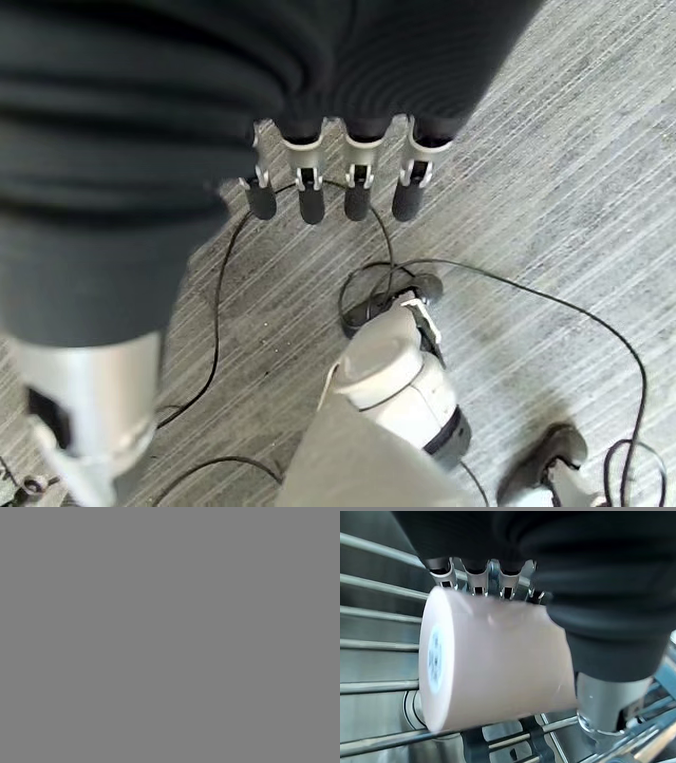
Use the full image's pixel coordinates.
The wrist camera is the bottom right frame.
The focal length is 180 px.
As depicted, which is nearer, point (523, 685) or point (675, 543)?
point (675, 543)

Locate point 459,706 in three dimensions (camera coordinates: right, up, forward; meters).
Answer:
(-0.021, -0.030, 0.074)

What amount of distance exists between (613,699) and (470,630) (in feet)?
0.211

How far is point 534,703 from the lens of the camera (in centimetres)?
9.0

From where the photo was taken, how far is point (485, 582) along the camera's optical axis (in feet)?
0.498

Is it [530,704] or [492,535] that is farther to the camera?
[530,704]

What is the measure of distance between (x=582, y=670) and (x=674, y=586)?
3.5 cm

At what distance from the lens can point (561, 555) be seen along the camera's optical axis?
0.050m

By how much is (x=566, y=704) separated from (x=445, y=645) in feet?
0.246

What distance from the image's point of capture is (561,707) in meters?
0.101

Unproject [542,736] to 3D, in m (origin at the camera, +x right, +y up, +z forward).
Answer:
(0.029, -0.082, 0.140)

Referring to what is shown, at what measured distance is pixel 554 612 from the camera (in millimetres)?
60

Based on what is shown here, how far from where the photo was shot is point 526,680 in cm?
8.4

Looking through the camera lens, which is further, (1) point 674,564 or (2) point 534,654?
(2) point 534,654

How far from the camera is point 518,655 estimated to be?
0.273 feet

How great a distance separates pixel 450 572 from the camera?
0.134 m

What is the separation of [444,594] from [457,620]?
1.6 centimetres

